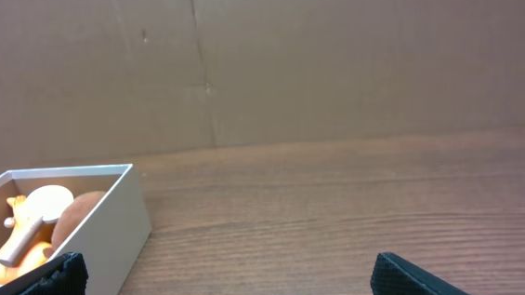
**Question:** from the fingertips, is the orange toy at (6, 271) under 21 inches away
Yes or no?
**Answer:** yes

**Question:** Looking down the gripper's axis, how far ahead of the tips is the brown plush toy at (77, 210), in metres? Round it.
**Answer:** 0.19 metres

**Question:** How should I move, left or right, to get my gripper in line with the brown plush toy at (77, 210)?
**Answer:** left

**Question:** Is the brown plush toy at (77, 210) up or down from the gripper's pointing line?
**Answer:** down

